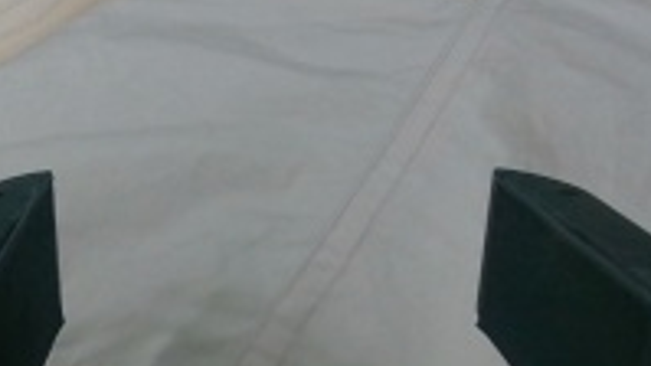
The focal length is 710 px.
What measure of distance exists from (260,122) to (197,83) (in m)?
0.026

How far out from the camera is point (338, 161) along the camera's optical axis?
19.6cm

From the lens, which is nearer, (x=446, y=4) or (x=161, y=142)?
(x=161, y=142)

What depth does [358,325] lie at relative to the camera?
0.163m

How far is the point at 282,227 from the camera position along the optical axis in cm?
18.0

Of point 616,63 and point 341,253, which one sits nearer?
point 341,253

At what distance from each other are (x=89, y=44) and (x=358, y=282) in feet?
0.400

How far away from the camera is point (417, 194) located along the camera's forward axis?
0.190 meters

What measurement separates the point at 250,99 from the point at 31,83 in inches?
2.73

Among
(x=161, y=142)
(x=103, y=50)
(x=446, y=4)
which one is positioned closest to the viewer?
(x=161, y=142)

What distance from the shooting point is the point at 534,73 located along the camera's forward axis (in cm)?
22.6

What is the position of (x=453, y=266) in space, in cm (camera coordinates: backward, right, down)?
(-17.6, 2.9, 2.0)

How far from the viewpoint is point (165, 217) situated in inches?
7.05

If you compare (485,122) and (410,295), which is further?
(485,122)

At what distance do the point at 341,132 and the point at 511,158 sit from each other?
0.151 ft

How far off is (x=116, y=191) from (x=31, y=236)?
0.101 meters

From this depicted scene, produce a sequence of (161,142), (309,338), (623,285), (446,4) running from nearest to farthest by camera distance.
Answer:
(623,285) → (309,338) → (161,142) → (446,4)

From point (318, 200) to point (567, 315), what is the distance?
103 mm

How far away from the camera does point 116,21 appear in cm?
23.3

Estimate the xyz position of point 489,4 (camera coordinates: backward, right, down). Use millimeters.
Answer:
(-249, 54, -60)

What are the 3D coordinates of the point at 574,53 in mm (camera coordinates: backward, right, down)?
(-234, 76, -40)

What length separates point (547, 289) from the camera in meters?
0.091

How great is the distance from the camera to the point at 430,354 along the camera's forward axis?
0.159 metres
